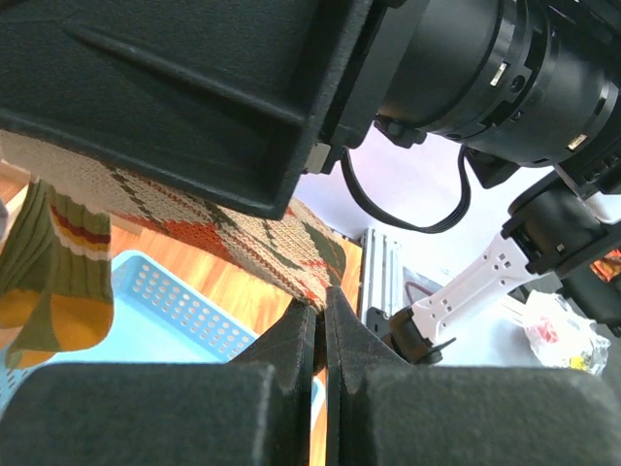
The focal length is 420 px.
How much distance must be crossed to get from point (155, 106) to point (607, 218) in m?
0.41

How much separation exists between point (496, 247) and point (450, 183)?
0.38 metres

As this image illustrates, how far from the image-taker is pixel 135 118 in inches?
3.54

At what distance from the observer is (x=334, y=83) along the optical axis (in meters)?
0.09

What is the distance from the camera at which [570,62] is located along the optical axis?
0.460 feet

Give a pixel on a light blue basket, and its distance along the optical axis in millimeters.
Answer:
(169, 301), 529 millimeters

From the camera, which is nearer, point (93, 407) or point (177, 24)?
point (93, 407)

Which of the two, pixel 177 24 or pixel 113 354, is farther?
pixel 113 354

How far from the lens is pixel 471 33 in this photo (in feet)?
0.39

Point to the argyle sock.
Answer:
(227, 228)

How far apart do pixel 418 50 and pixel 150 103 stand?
0.07m

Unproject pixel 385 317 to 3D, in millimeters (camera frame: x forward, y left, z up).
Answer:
(759, -138, -155)

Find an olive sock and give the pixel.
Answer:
(52, 282)

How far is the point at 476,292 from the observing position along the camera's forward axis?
0.50m

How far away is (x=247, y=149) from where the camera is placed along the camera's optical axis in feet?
0.33

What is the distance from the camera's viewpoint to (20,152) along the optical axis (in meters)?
0.10

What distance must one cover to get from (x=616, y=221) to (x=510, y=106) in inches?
12.42

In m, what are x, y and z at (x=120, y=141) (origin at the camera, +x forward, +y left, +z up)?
(0.091, 0.040, 0.020)

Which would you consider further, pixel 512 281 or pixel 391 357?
pixel 512 281

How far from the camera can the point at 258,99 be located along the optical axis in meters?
0.09
